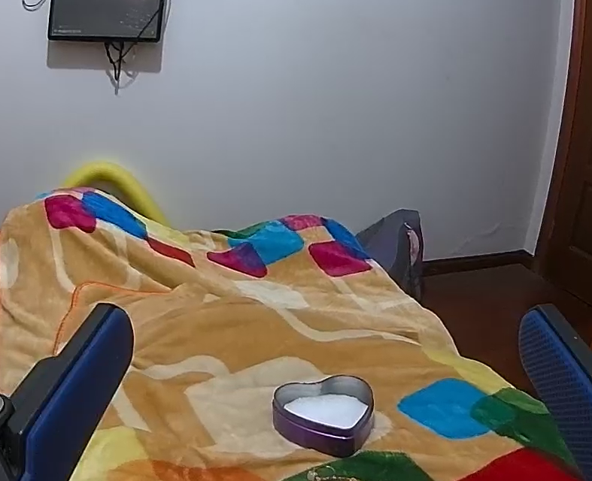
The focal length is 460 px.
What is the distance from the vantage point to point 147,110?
1.513 m

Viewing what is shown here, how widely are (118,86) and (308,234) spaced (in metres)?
0.927

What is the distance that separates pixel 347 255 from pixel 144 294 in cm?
45.3

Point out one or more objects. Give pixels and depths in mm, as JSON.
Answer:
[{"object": "heart-shaped tin", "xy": [322, 415], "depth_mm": 438}]

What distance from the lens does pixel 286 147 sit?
1.714 m

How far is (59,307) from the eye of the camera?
0.655 metres

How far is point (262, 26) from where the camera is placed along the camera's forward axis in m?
1.515

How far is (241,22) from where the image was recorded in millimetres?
1489

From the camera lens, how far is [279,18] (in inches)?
59.80

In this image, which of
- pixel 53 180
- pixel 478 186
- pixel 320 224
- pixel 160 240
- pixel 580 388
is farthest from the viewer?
pixel 478 186

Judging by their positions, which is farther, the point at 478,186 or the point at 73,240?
the point at 478,186

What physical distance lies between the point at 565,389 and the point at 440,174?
199.5 centimetres

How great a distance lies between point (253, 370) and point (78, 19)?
4.265 ft

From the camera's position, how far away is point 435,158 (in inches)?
76.16

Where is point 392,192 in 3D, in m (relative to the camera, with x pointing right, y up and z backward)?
(0.408, 0.200, -1.928)

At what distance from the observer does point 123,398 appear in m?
0.433

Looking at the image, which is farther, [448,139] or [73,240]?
[448,139]

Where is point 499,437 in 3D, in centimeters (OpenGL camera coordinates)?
(19.9, -20.7, -40.6)
